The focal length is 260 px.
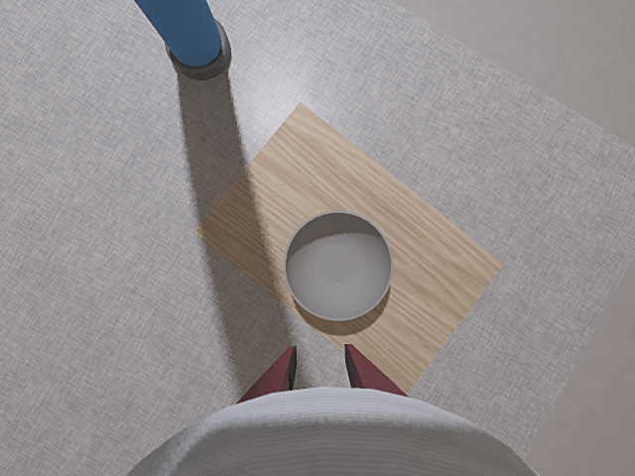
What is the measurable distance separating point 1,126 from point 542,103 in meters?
0.816

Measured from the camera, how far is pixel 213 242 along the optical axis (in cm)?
38.9

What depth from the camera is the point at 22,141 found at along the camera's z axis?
386 mm

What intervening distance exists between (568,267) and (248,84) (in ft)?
1.842

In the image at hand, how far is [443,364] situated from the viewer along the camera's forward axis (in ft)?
1.288

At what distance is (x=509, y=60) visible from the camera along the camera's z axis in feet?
3.928

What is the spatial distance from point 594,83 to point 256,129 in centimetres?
167.6

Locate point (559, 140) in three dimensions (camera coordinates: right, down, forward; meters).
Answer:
(0.376, -0.152, 0.409)

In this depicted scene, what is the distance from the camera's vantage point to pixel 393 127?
40.2cm

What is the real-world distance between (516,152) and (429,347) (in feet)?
1.078

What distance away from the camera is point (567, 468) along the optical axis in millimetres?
1145

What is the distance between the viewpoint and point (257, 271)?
1.277 ft

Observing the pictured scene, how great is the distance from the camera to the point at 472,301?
397mm

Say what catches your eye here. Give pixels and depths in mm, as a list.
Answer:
- bowl (338,265): 389 mm

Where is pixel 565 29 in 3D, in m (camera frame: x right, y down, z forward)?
(1.140, -0.961, 1.210)

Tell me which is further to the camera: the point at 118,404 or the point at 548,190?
the point at 548,190
